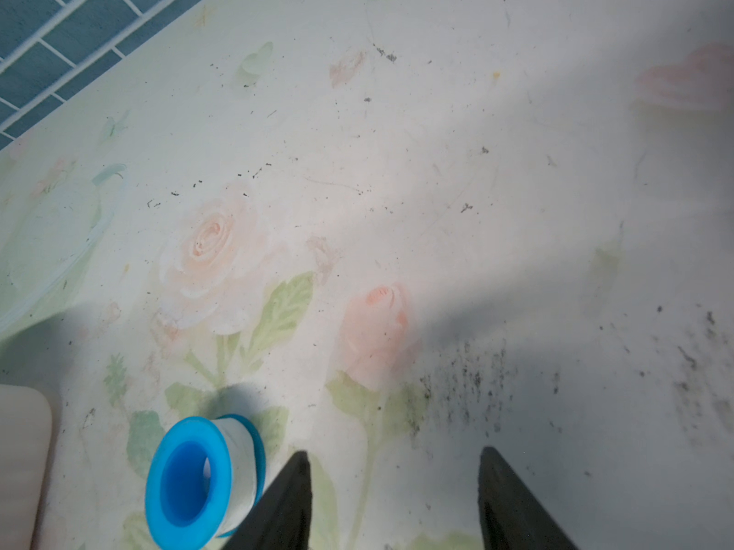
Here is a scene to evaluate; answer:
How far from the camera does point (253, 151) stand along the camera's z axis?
248mm

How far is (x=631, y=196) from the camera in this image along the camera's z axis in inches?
5.06

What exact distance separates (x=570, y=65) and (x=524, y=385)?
156 millimetres

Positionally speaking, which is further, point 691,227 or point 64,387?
point 64,387

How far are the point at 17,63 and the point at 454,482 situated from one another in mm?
673

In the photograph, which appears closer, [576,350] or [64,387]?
[576,350]

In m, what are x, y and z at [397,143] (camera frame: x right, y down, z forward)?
(0.019, -0.075, 0.192)

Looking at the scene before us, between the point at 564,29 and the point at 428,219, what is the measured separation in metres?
0.125

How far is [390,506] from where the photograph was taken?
0.130m

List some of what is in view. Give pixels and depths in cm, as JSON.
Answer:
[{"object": "blue roll", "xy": [200, 481], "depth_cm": 16.5}]

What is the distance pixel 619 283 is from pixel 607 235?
0.020 meters

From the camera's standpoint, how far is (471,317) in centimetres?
14.1

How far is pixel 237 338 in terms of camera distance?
196 millimetres

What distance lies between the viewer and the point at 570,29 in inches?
6.56

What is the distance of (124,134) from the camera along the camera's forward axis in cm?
35.0

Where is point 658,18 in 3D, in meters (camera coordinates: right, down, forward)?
(0.145, -0.119, 0.148)

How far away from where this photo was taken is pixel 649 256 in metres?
0.119

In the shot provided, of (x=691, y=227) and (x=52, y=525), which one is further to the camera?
(x=52, y=525)
